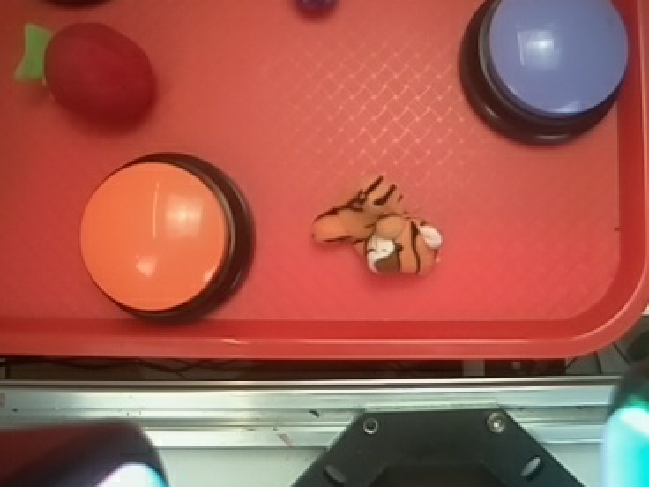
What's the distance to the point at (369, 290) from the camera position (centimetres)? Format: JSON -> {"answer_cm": 30.4}
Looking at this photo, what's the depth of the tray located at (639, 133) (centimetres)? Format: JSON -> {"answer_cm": 28.5}
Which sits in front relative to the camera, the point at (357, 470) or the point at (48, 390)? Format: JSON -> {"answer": "point at (357, 470)"}
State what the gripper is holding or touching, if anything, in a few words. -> Nothing; the gripper is empty.
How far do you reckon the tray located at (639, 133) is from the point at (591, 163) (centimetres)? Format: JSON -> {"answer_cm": 2.8}
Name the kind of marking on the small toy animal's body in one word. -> Stripes
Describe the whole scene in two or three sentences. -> A red tray holds a small orange and black toy animal, an orange round button, a blue round button and a red toy fruit or vegetable with a green top. A small purple object is partly visible at the top edge. Below the tray are a metal rail and dark parts of the gripper.
